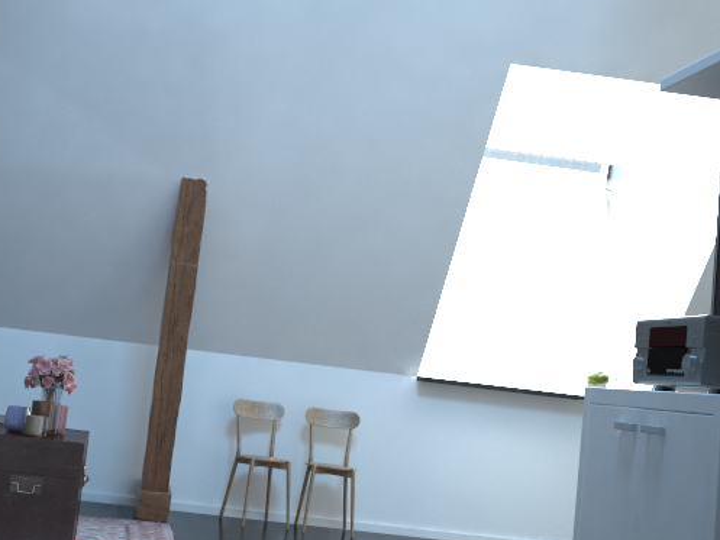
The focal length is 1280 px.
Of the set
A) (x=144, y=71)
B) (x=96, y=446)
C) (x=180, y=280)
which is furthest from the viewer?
(x=96, y=446)

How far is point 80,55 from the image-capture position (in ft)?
21.3

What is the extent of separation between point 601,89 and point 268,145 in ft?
5.99

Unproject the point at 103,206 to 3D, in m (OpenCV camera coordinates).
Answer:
(-1.42, -0.35, 7.04)

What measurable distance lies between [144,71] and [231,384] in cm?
210

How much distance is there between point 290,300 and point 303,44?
5.44 feet

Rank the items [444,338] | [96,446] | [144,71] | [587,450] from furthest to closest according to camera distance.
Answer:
[444,338] → [96,446] → [144,71] → [587,450]

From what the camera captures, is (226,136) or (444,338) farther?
(444,338)

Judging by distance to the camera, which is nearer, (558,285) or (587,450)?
(587,450)

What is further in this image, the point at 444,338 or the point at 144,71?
the point at 444,338

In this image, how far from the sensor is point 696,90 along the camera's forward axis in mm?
3900

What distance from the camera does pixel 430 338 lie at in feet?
26.8

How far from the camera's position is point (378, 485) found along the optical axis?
785 cm

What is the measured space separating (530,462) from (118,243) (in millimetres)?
2861

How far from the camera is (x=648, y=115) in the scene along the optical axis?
298 inches

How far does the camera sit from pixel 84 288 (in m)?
7.36

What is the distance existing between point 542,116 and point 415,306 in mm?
1402

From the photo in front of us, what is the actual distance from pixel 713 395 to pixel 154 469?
14.9 feet

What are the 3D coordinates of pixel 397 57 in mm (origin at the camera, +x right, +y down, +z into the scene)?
(193, -1099, 6634)

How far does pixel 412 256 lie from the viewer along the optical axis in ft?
24.3

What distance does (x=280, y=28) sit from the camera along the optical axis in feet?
21.3

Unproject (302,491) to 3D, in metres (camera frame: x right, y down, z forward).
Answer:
(-0.35, 1.30, 7.62)

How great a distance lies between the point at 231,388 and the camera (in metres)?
7.72
